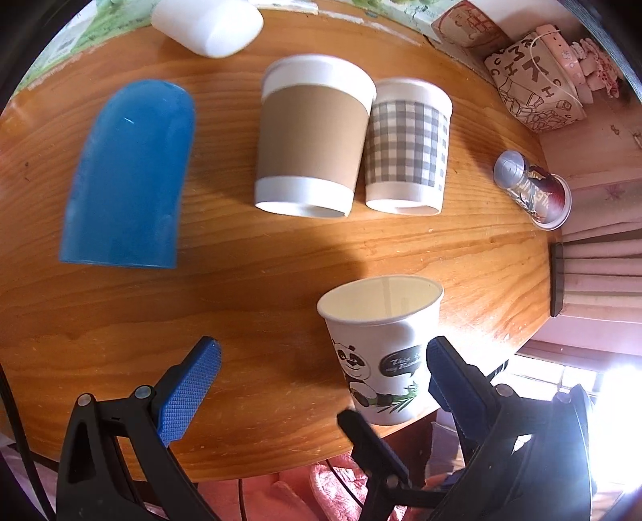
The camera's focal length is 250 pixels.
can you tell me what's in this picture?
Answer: a wide-angle view of a black gripper with blue pads over a wooden table holding several cups, including a blue one and one with a panda on it.
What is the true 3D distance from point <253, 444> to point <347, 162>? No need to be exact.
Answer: ~0.20 meters
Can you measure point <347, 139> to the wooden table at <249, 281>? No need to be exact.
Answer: ~0.10 meters
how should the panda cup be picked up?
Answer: gently, without crushing its sides
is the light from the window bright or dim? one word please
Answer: bright
